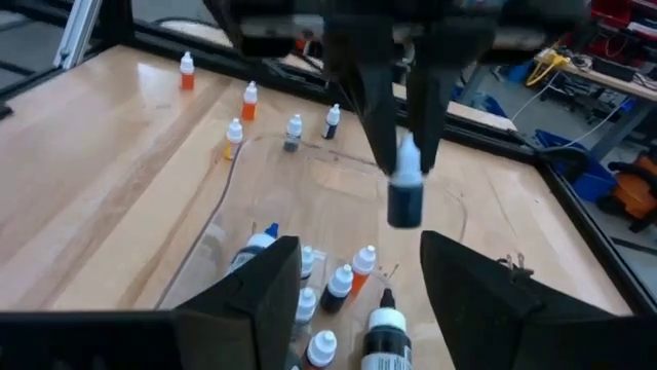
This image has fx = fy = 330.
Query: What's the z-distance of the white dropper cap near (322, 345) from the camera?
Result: approximately 21.1cm
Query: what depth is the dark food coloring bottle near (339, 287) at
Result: approximately 24.5cm
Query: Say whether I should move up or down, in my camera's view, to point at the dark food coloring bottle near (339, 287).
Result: down
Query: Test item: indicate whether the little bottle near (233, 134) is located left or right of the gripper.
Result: left
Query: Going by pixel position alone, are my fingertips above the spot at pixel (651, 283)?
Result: yes
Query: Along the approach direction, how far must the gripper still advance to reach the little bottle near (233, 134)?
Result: approximately 25.5cm
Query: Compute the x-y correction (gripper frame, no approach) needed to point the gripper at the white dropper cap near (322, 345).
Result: 1.5cm to the left, 11.2cm down
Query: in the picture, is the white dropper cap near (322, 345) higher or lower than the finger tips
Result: lower
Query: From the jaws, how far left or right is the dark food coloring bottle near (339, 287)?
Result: 0.4cm to the left
